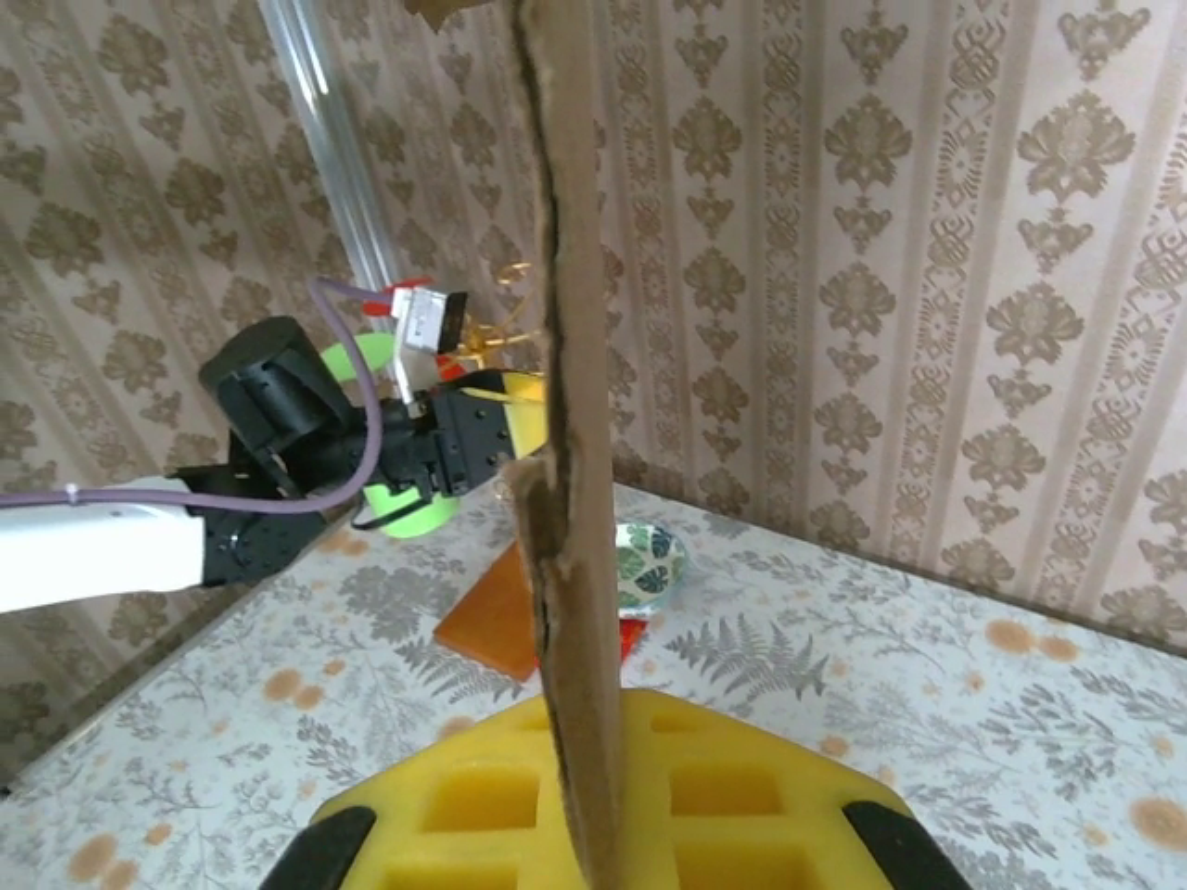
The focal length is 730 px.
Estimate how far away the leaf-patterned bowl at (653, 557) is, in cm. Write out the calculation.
Real size ≈ 9.7 cm
Opposite edges: (651, 525), (651, 614)
Size in pixels = 614 − 525 = 89 px
Distance from the camera = focal length × real size / size in pixels = 730 × 9.7 / 89 = 79.6 cm
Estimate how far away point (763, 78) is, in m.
0.586
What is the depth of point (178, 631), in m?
0.890
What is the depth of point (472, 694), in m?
0.718
